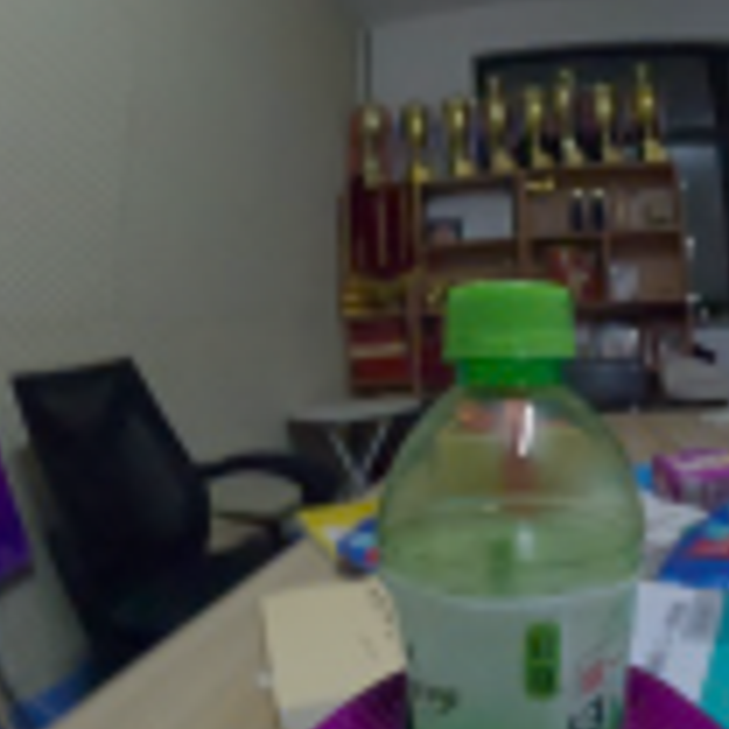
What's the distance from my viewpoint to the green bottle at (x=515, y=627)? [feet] 0.3
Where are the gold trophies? They are lined up on top of the wooden shelving unit.
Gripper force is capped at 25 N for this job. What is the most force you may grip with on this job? I may grip with at most 25 N.
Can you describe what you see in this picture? A plastic bottle with a green cap stands close to the camera at a cluttered wooden desk, with a black office chair to the left and shelves topped with gold trophies behind.
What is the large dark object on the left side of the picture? A black office chair
